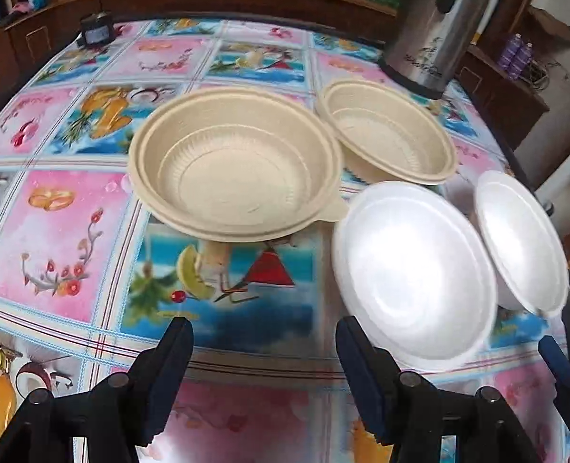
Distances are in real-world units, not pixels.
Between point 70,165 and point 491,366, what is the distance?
411 millimetres

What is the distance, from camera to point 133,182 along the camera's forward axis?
0.16 meters

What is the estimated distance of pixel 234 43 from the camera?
14.69 inches

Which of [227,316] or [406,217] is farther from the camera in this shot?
[406,217]

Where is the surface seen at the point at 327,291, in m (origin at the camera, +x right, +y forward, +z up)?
(0.029, 0.194, -0.040)

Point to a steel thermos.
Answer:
(440, 15)

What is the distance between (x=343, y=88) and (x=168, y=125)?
176mm

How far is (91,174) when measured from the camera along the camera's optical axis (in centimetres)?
20.9

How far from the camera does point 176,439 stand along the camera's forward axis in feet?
0.41

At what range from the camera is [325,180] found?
0.19 m

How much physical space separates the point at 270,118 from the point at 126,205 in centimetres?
13.5

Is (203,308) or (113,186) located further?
(113,186)

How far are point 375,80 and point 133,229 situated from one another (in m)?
0.39

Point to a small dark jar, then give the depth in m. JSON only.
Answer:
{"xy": [95, 30], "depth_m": 0.313}

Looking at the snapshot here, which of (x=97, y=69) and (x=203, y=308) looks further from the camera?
(x=97, y=69)

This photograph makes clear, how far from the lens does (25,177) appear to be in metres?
0.19

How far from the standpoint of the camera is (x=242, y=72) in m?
0.33

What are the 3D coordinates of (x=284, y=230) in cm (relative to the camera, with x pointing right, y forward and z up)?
(-0.1, 15.8, 0.1)

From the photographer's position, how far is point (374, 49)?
46.5 cm
